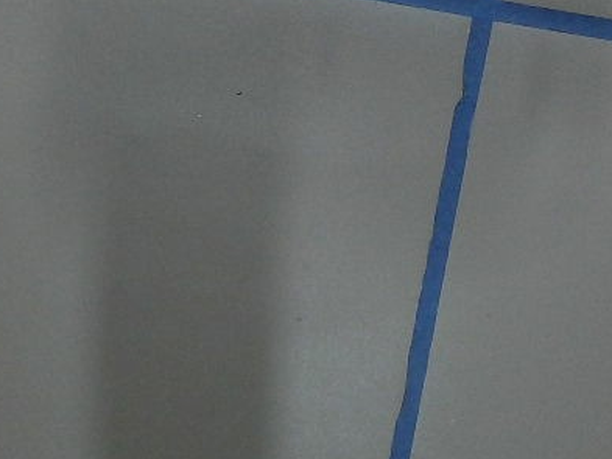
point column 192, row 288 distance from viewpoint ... 36.3 cm
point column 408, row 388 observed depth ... 36.0 cm
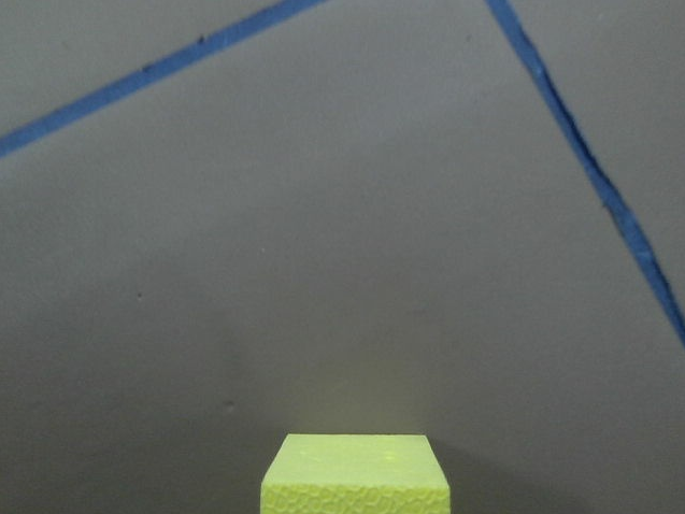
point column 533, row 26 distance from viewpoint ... 23.5 cm
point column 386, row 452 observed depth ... 19.4 cm
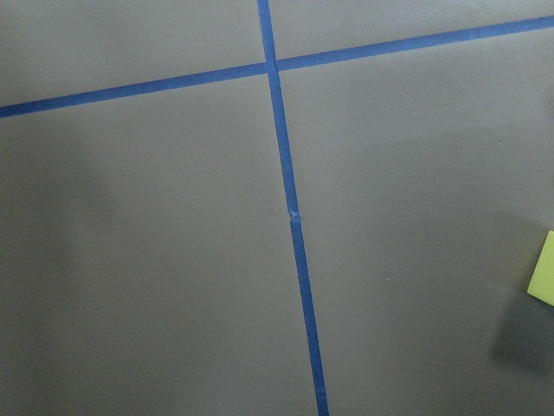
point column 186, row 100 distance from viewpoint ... 37.1 cm
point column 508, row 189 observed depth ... 36.4 cm
